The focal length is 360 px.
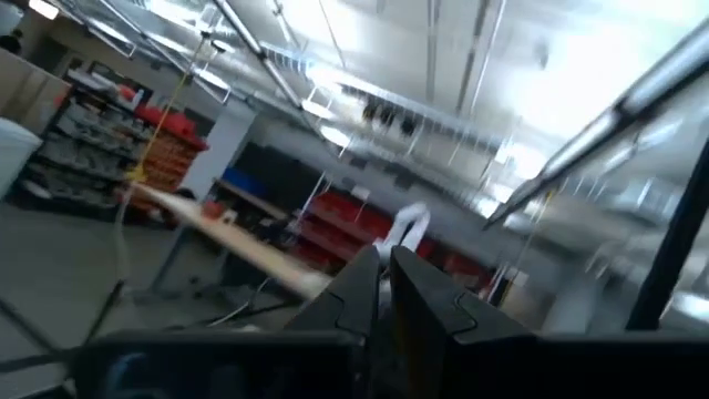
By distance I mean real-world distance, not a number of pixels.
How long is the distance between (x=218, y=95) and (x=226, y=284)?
3.04 metres

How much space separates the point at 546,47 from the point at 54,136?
14.183 ft

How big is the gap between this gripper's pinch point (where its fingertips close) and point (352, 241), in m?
4.94

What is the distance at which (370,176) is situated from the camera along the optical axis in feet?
16.24

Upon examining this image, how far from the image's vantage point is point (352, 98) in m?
3.81

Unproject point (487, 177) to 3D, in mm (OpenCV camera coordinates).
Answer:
(1414, -267, 3856)

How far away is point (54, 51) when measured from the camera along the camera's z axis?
450.1cm

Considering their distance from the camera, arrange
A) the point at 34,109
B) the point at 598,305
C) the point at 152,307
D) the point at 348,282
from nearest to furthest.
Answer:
the point at 348,282 < the point at 152,307 < the point at 34,109 < the point at 598,305

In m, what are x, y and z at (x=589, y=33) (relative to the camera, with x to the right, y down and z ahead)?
(1.354, -0.981, 2.059)

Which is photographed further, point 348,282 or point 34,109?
point 34,109

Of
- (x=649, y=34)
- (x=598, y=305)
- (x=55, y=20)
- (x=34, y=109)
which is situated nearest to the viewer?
(x=649, y=34)

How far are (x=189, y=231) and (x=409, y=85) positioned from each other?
7.692 ft

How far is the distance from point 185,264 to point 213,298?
685 mm

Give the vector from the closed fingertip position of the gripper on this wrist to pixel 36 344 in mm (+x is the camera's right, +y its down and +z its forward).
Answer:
(-1620, 691, 1674)

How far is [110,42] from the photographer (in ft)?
15.48

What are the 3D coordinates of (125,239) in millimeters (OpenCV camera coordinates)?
(-2496, 402, 3842)

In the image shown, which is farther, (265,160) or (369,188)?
(265,160)

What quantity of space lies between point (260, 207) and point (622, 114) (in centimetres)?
434.2

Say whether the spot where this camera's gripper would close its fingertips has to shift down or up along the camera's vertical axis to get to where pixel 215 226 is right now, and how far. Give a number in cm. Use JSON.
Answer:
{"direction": "down", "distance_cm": 16.3}

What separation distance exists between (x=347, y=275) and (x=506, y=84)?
3021 mm

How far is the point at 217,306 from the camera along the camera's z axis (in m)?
3.42

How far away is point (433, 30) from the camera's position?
8.549ft

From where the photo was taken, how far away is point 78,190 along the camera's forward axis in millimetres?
3751

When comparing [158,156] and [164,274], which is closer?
[164,274]

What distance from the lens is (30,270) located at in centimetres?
235.4

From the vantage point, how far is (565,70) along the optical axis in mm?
2363

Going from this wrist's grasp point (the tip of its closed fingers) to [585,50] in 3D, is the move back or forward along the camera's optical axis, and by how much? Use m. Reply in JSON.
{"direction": "forward", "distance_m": 2.050}
